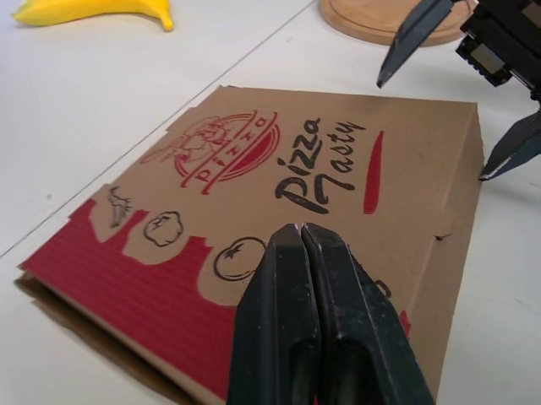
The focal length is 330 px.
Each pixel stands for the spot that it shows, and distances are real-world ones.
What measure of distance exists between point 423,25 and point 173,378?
21.6cm

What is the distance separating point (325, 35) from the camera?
0.390 m

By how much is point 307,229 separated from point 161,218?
104mm

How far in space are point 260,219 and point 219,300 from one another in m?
0.042

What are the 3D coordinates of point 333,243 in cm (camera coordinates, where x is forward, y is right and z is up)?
(7.7, 1.4, -0.9)

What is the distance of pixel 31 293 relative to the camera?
0.179m

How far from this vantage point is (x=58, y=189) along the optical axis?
10.13 inches

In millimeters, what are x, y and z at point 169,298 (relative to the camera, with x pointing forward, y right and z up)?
(136, -42, -39)

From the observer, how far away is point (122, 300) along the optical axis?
14.1 centimetres

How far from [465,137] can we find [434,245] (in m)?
0.067

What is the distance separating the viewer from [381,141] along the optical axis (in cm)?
17.3

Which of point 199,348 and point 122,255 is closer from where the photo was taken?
point 199,348

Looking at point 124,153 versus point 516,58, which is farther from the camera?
point 124,153

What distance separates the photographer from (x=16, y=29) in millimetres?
406

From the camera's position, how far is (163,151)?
214 millimetres

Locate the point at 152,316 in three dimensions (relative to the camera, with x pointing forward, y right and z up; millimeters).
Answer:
(132, -47, -45)

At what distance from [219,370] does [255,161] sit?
0.360ft

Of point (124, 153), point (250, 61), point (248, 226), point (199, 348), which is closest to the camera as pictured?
point (199, 348)

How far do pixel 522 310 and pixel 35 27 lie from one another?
1.852ft

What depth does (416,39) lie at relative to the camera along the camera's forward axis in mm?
194

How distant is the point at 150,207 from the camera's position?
178 mm

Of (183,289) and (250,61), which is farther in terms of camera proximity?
(250,61)

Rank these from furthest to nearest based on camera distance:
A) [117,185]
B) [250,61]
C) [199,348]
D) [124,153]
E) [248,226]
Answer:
[250,61]
[124,153]
[117,185]
[248,226]
[199,348]
